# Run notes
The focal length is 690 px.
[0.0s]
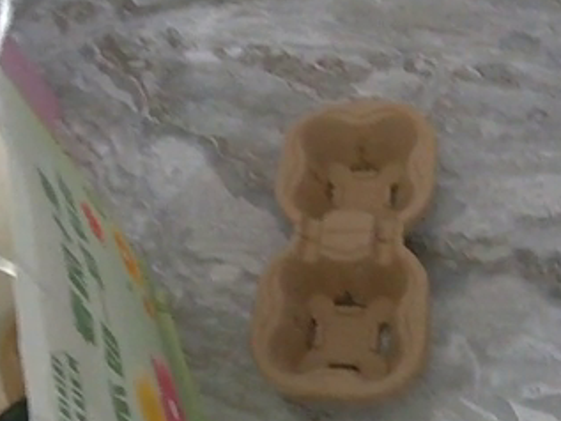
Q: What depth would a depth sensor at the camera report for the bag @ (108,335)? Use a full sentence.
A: Along the camera's viewing axis, the bag @ (108,335) is 28 cm out.
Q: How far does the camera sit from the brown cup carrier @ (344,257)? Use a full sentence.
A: The estimated depth of the brown cup carrier @ (344,257) from the camera is 44 cm.
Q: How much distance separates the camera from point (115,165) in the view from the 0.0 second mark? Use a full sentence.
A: From the look of it, point (115,165) in the view from the 0.0 second mark is 59 cm from the camera.
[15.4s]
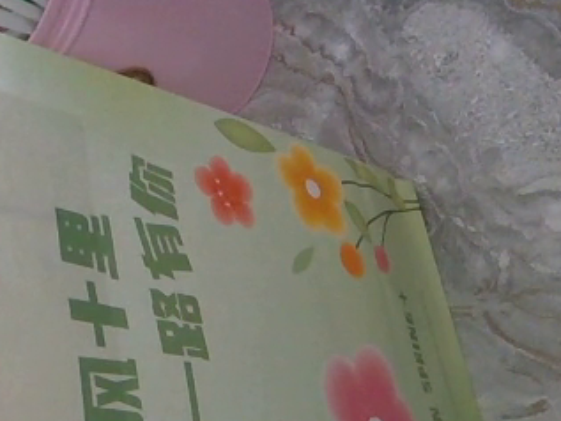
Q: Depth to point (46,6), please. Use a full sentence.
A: The estimated depth of point (46,6) from the camera is 37 cm.
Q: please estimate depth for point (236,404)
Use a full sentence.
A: The estimated depth of point (236,404) from the camera is 21 cm.
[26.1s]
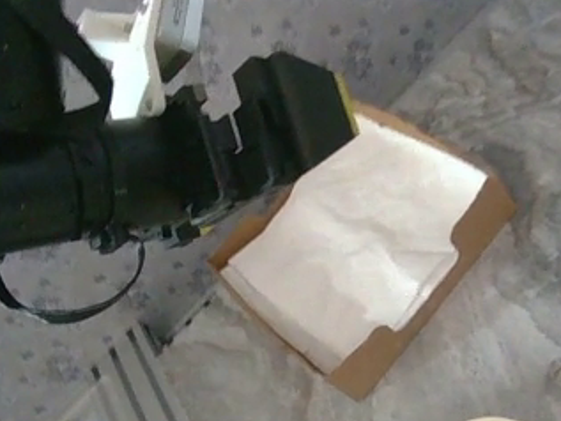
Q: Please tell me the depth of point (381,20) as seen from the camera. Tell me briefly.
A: Point (381,20) sits 72 cm from the camera.
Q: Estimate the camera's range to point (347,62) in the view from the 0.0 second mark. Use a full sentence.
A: Point (347,62) in the view from the 0.0 second mark sits 59 cm from the camera.
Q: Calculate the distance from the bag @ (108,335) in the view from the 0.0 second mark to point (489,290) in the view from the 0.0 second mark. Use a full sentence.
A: The real-world distance between the bag @ (108,335) in the view from the 0.0 second mark and point (489,290) in the view from the 0.0 second mark is approximately 27 cm.
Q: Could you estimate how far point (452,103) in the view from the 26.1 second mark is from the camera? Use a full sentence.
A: The distance between the camera and point (452,103) in the view from the 26.1 second mark comes out to 67 cm.
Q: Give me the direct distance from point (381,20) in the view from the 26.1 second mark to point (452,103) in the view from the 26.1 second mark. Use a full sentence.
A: Point (381,20) in the view from the 26.1 second mark and point (452,103) in the view from the 26.1 second mark are 12 cm apart.
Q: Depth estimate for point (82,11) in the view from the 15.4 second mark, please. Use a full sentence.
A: Point (82,11) in the view from the 15.4 second mark lies at roughly 38 cm from the camera.
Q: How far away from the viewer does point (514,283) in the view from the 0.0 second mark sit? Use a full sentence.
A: Seen from the camera, point (514,283) in the view from the 0.0 second mark lies at a depth of 45 cm.
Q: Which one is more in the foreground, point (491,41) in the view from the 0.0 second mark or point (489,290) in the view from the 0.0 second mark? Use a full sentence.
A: Comparing point (491,41) in the view from the 0.0 second mark with point (489,290) in the view from the 0.0 second mark, the nearer to the camera is point (489,290) in the view from the 0.0 second mark.
